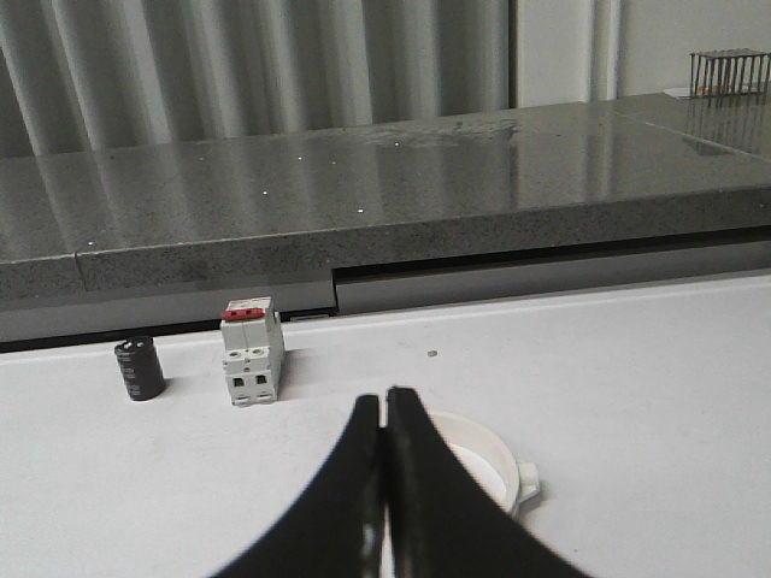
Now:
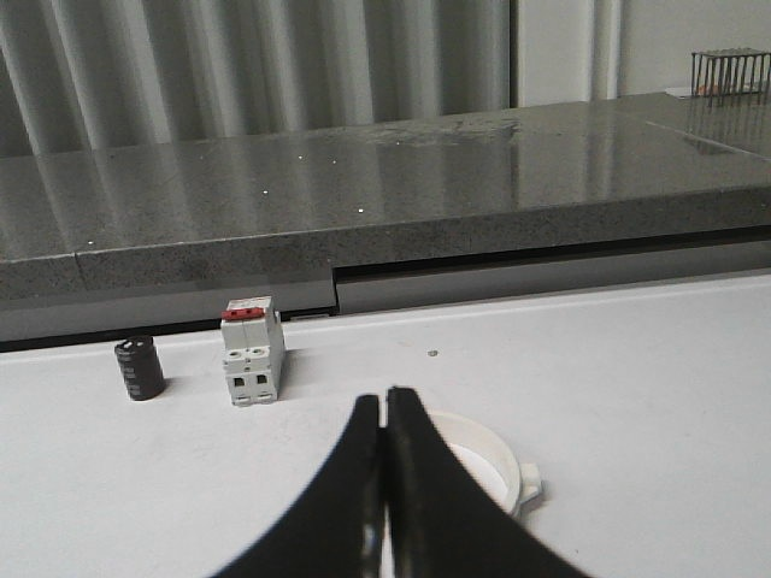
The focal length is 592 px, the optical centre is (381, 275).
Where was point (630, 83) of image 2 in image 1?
[629, 84]
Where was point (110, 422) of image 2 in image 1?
[110, 422]
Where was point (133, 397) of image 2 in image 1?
[133, 398]
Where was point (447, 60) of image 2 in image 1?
[446, 61]
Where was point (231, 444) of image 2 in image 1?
[231, 445]
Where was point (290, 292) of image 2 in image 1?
[290, 292]
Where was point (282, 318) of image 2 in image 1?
[282, 318]
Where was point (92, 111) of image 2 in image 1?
[91, 112]
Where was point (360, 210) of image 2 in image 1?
[360, 210]
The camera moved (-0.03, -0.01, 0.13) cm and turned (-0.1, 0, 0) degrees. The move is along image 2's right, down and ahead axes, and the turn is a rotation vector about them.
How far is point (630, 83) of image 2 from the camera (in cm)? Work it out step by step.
In image 1: (629, 84)
Lens distortion: small
Corrected for the turn = (629, 84) rotated by (0.1, 0, 0) degrees = (629, 83)
Shift in x = 629 - 630 = -1 px, too small to triangulate
Depth ~ 114.6 cm
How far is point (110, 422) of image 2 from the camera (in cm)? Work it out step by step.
In image 1: (110, 422)
Lens distortion: small
Corrected for the turn = (110, 422) rotated by (0.1, 0, 0) degrees = (110, 421)
Shift in y = 421 - 422 = -1 px, too small to triangulate
Depth ~ 47.2 cm
